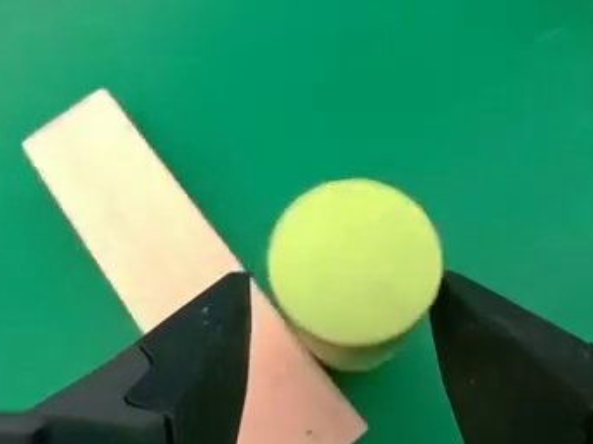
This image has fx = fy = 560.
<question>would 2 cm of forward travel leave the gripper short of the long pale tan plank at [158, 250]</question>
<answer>yes</answer>
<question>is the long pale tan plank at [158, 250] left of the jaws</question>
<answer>yes</answer>
